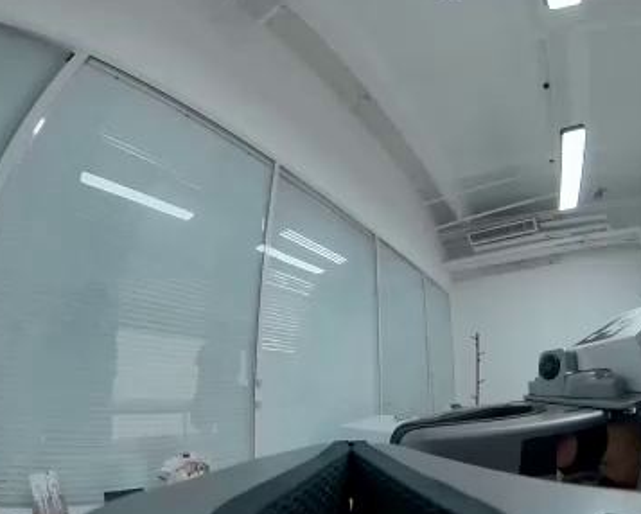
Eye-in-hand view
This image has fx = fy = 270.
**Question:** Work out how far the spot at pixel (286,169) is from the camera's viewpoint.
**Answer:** 1635 mm

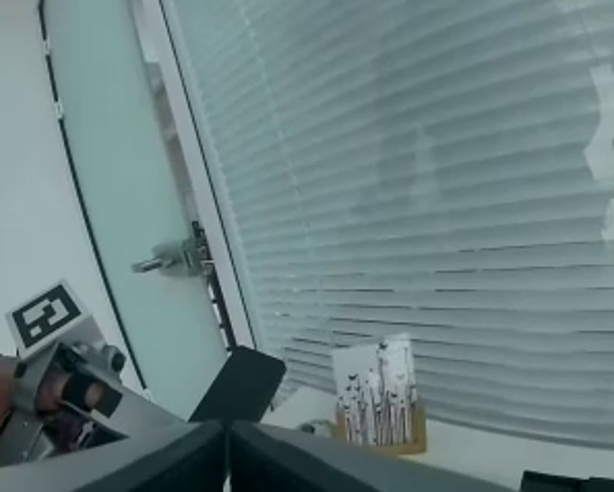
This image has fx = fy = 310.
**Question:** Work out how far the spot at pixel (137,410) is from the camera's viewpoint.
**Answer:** 173 mm

